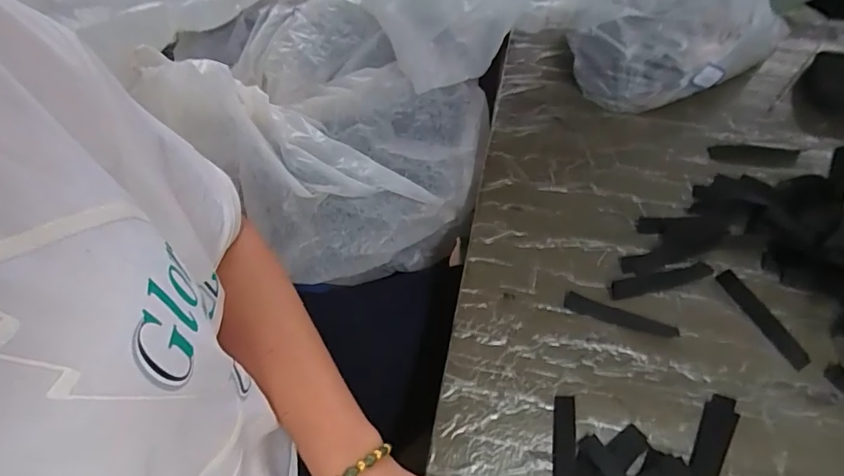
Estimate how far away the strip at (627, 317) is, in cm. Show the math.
Edges: (564, 297), (677, 336)
Real span ≈ 10.0 cm
Span in pixels = √((677 − 564)² + (336 − 297)²) = 120 px
Focal length ≈ 480 px
Distance = focal length × real span / span in pixels = 480 × 10.0 / 120 = 40.0 cm
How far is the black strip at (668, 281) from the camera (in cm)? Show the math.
Edges: (610, 292), (713, 270)
Real span ≈ 9.3 cm
Span in pixels = √((713 − 610)² + (292 − 270)²) = 105 px
Distance = focal length × real span / span in pixels = 480 × 9.3 / 105 = 42.5 cm
